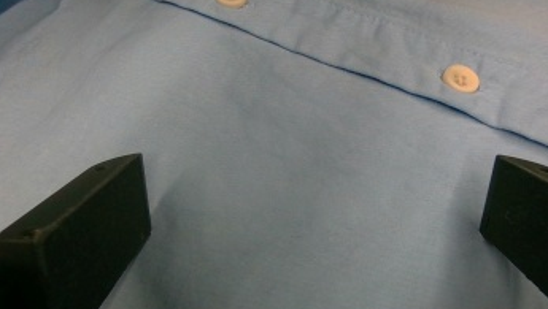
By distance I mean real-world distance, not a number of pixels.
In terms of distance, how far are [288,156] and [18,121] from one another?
0.10 meters

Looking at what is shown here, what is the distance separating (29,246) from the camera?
0.05m

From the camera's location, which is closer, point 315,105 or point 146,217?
point 146,217

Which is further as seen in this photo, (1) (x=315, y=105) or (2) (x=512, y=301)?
(1) (x=315, y=105)

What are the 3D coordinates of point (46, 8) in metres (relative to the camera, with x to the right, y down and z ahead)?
(-0.099, -0.064, 0.150)

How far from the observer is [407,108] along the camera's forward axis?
0.416ft

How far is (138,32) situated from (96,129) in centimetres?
5.4

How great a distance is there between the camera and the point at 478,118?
126 millimetres

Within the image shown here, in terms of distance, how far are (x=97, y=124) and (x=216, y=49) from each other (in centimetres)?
5.4

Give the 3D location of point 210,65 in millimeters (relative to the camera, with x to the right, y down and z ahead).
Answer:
(-24, -34, 131)

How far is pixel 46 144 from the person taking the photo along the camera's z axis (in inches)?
4.32

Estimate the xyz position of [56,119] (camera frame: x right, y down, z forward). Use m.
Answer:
(-0.075, -0.012, 0.121)

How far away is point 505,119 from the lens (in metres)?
0.12

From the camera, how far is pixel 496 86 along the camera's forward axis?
132mm

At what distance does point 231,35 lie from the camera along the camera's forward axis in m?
0.14

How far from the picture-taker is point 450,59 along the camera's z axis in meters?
0.14

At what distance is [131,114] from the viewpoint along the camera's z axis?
108mm

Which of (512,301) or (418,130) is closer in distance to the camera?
(512,301)

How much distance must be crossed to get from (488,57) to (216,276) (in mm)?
135
